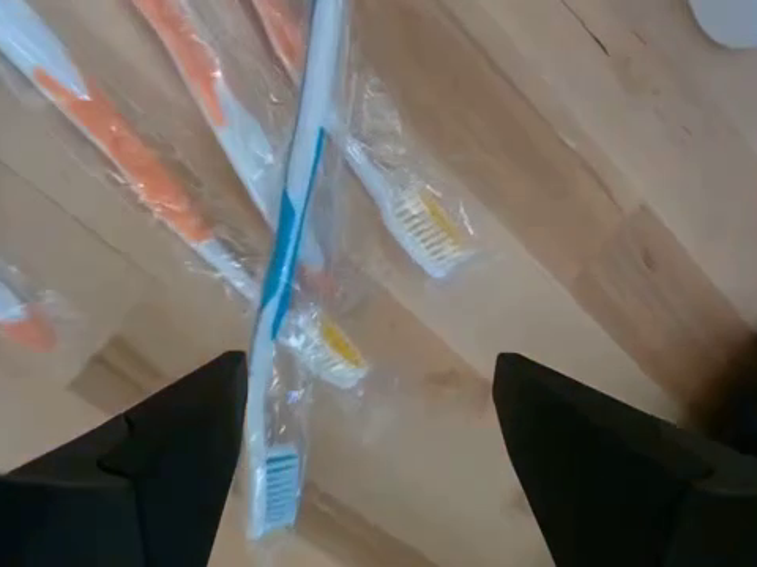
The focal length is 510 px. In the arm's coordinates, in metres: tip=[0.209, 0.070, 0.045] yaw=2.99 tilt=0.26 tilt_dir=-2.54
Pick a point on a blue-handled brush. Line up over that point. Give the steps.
Blue-handled brush: at (289, 254)
Going straight down, the gripper lands at: (324, 312)
Gap right in the image ≈ -0.012 m
Gap up in the image ≈ 0.020 m
Image right, in the arm's axes = (cos(yaw), sin(yaw)) = (cos(2.99), sin(2.99)) = (-0.989, 0.151)
Image up, in the arm's axes = (-sin(yaw), cos(yaw)) = (-0.151, -0.989)
Move = gap right × image right + gap up × image up = -0.012 × (-0.989, 0.151) + 0.020 × (-0.151, -0.989) = (0.009, -0.022) m
New position = tip + move = (0.209, 0.070) + (0.009, -0.022) = (0.218, 0.048) m
Distance to move = √(0.009² + (-0.022)²) = 0.024 m
Already lined up (within 0.02 m)? 0.024 ≥ 0.02, so no
